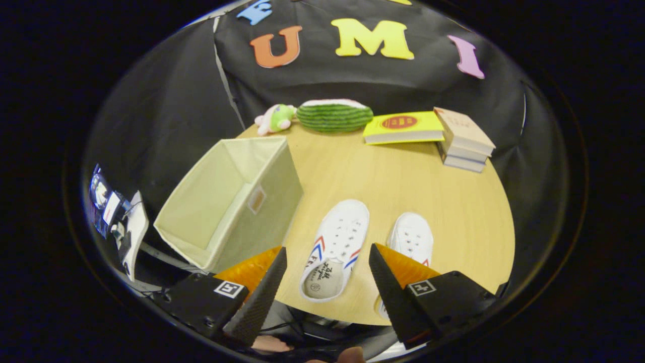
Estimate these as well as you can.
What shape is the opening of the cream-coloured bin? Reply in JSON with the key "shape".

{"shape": "rectangular"}

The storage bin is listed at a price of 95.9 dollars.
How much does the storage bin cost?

95.9 dollars

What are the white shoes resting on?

The white shoes are resting on the wooden table.

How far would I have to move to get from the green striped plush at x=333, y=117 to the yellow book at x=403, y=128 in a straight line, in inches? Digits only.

9.4

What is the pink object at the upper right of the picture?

It is a pink letter I on the dark backdrop.

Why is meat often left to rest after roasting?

Resting lets the juices settle back through the meat so fewer run out when it is cut.

